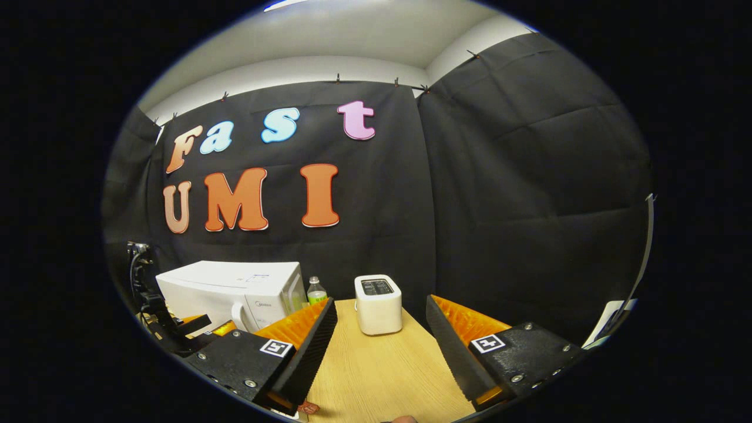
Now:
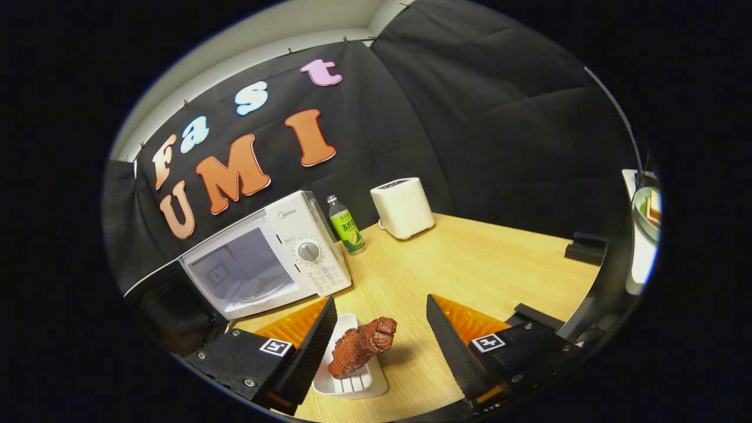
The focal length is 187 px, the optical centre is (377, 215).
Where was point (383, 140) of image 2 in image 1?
[389, 220]
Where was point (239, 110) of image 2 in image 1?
[264, 135]
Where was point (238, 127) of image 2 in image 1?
[256, 154]
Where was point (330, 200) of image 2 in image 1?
[312, 281]
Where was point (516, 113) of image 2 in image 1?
[531, 231]
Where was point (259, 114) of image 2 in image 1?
[279, 149]
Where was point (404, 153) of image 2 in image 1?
[405, 237]
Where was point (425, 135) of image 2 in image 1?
[433, 222]
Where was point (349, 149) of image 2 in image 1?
[353, 222]
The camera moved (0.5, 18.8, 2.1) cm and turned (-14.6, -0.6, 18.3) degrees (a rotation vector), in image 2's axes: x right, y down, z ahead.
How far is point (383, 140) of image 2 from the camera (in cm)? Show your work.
Match in image 1: (389, 220)
Lens distortion: too large to triangulate
Depth by eye ≈ 81.3 cm
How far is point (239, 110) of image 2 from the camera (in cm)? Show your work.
Match in image 1: (264, 135)
Lens distortion: too large to triangulate
Depth by eye ≈ 60.3 cm
